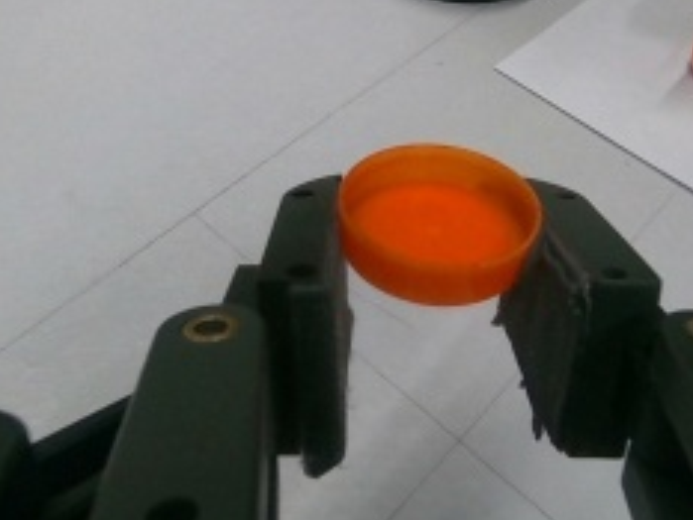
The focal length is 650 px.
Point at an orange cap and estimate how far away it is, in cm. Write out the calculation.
Position in the image: (438, 221)
Edge pixels: (343, 224), (542, 224)
Span in the image = 542 - 343 = 199 px
Real span: about 3.1 cm
Depth = focal length * real span / span in the image = 650 * 3.1 / 199 = 10.1 cm
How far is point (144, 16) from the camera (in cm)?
21.6
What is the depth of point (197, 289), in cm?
15.8
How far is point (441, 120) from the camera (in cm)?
19.4
